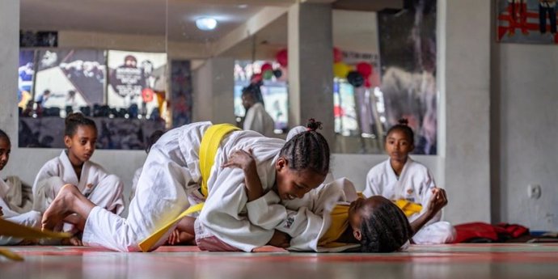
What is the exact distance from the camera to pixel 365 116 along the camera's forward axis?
8.79 m

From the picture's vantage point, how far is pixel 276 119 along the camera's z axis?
8453mm

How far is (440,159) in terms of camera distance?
343 inches

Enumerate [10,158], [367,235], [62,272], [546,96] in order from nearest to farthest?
1. [62,272]
2. [367,235]
3. [10,158]
4. [546,96]

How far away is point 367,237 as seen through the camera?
3988 millimetres

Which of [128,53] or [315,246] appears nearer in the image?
[315,246]

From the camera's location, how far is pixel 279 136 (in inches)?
331

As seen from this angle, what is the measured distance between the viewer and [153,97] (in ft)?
26.3

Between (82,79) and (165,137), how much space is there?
364 centimetres

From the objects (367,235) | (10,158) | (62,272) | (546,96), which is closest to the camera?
(62,272)

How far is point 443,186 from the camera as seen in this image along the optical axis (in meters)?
8.64

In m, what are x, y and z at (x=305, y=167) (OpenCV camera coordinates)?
(0.11, 0.12, 3.78)

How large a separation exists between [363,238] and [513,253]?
751mm

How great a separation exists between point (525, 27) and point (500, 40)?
1.01 ft

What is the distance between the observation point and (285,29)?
8.54 meters

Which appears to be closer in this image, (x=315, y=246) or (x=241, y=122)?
(x=315, y=246)

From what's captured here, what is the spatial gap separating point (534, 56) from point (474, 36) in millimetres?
795

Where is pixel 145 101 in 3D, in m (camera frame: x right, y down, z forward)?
(-1.17, -0.33, 8.00)

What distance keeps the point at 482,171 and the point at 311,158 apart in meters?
5.27

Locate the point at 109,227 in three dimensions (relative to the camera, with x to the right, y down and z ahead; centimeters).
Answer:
(-81, 42, 438)

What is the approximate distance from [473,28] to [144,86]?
3.20 m

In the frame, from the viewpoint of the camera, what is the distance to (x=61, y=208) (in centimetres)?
478
